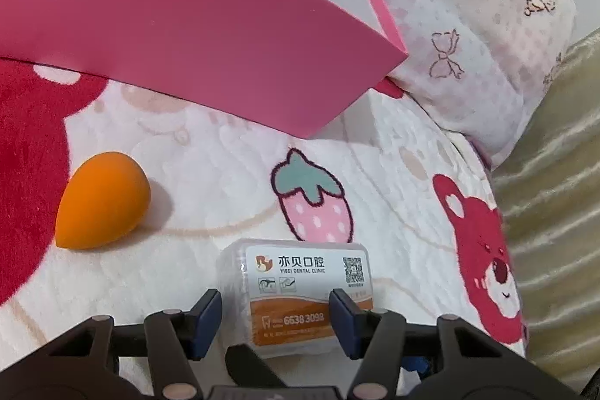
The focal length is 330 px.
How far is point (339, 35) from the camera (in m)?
0.17
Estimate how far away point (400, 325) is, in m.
0.10
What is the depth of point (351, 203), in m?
0.27
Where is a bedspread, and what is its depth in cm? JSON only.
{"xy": [200, 197], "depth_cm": 20.3}
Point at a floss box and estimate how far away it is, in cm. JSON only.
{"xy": [296, 297], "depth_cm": 16.2}
